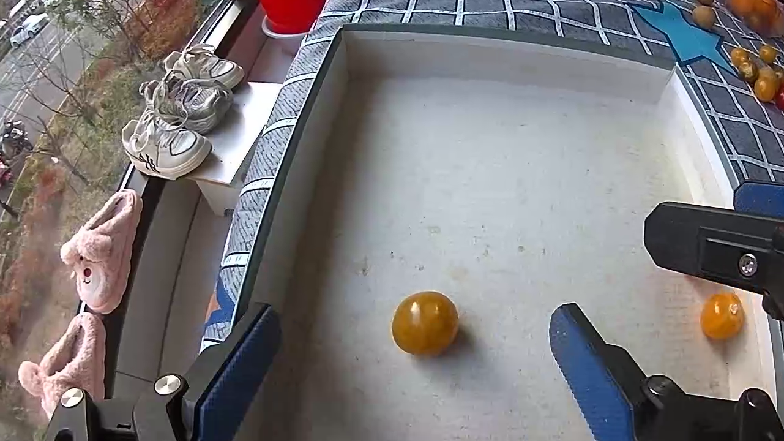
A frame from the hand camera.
Operator: Which direction, left or right as seen in the image, should the orange tomato at <723, 316> be nudged to get it farther from the dull yellow tomato at <425, 322>? Format: JSON
Robot: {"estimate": "right"}
Operator: If the gripper is at the image centre, which way, left or right, must it move in the image to reach the orange tomato at <723, 316>? Format: JSON
Robot: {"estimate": "right"}
